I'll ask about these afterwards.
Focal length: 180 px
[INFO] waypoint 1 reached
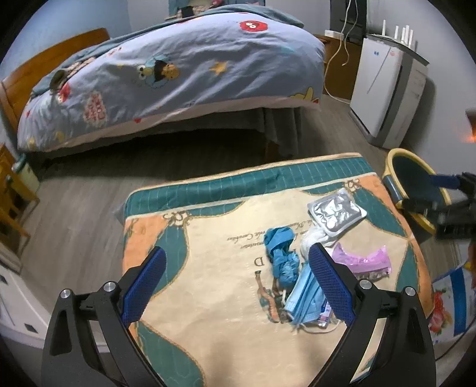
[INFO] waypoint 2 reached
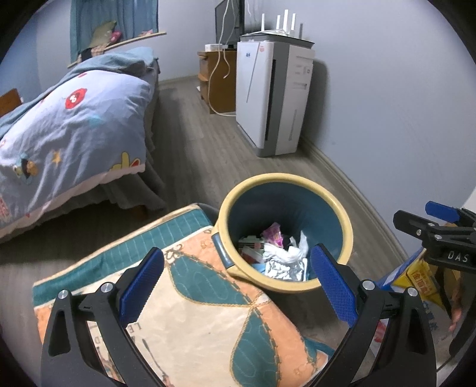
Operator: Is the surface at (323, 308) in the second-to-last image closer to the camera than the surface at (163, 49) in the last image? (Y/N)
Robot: Y
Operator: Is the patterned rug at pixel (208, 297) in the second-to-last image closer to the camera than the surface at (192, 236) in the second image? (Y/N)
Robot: Y
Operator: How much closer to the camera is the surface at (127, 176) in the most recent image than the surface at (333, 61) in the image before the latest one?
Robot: 46.4 centimeters
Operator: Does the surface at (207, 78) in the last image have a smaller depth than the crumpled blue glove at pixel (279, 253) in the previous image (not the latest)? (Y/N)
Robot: N
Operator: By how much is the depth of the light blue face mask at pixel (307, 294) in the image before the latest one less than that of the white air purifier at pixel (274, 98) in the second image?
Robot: 50.8 centimeters
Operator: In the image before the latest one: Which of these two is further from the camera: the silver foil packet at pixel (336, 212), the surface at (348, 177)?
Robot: the surface at (348, 177)
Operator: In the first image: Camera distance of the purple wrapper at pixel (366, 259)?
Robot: around 21.1 centimeters
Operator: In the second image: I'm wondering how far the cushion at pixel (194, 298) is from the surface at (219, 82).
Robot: around 128.5 centimeters
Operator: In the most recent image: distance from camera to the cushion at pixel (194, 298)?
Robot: around 24.9 centimeters
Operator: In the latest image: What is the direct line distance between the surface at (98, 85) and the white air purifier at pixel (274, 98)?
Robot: around 65.1 centimeters
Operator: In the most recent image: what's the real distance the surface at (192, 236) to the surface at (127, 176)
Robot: around 29.6 centimeters
